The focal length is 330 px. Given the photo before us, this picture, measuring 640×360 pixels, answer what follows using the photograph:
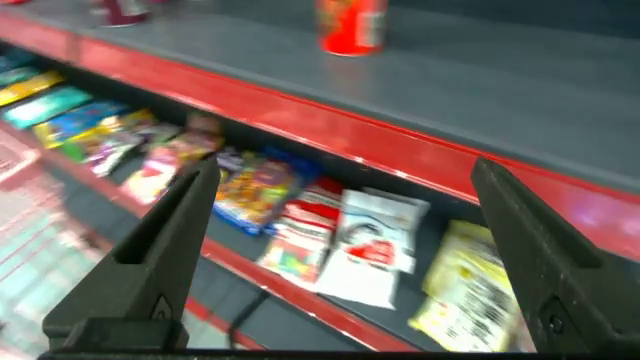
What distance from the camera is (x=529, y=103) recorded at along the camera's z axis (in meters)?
0.300

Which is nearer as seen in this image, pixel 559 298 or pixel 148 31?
pixel 559 298

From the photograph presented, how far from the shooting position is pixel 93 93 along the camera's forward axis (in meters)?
1.179

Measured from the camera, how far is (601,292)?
0.234 ft

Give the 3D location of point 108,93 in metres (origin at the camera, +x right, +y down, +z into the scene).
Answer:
(-0.749, -0.307, 1.157)

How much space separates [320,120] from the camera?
0.306 m

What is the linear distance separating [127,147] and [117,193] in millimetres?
142

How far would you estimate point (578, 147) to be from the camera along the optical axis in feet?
0.820

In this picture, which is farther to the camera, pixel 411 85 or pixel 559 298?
pixel 411 85

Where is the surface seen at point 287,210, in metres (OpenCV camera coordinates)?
(-0.071, 0.066, 0.718)

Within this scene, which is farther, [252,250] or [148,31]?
[252,250]

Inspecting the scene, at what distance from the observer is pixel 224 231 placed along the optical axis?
723 mm

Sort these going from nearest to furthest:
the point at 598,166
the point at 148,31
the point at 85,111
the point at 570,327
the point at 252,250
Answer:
the point at 570,327 < the point at 598,166 < the point at 148,31 < the point at 252,250 < the point at 85,111

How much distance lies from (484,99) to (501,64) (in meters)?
0.089

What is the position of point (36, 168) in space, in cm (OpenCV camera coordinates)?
(-50.8, -2.1, 58.6)

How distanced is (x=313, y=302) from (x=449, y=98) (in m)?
0.459

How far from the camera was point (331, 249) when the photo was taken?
2.165 ft

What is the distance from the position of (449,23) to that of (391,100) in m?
0.243

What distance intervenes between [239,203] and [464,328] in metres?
0.504

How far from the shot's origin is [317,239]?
0.658 m

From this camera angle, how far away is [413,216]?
26.56 inches

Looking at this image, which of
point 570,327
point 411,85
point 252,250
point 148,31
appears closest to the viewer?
point 570,327

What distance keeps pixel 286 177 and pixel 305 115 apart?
1.600ft
